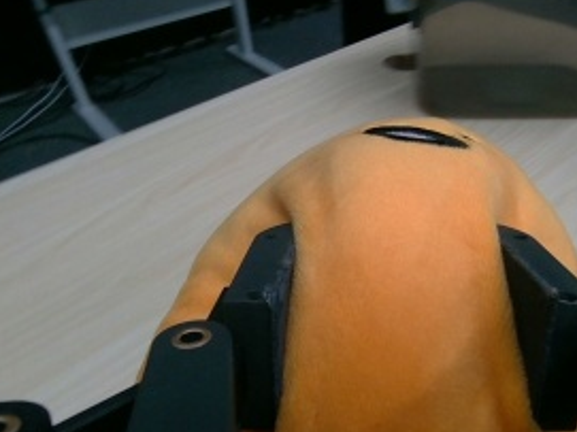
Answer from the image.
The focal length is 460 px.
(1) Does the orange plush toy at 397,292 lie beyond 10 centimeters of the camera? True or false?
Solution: false
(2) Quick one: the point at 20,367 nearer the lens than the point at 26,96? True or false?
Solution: true
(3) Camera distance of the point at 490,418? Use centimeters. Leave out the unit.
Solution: 7.4
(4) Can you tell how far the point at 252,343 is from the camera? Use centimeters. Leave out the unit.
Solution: 7.5
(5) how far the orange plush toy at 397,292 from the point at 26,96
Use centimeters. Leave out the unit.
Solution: 229.7
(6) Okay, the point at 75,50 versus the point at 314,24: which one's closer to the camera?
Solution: point at 75,50
